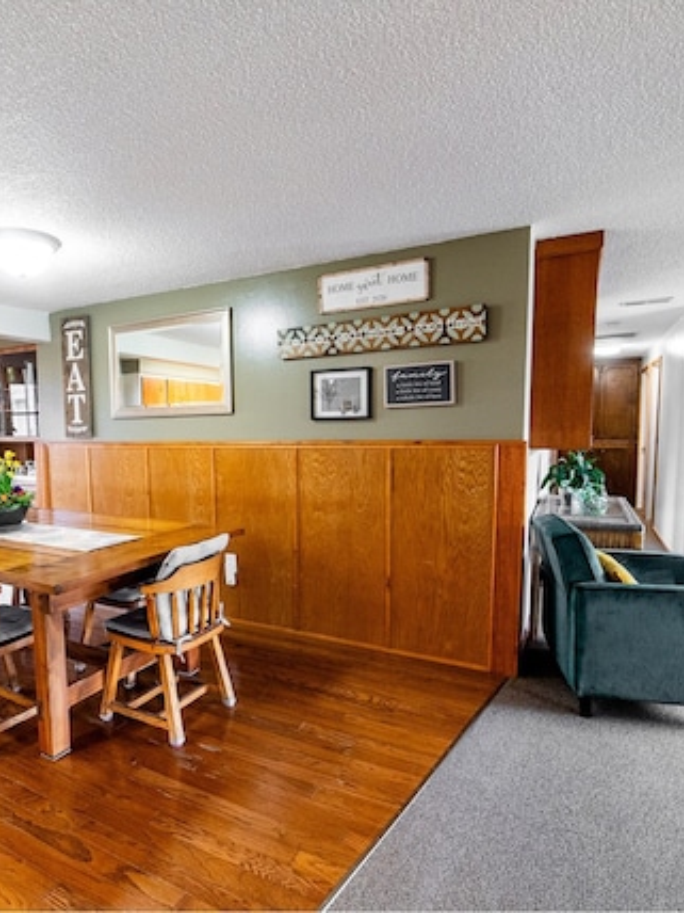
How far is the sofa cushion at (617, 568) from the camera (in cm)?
260.5
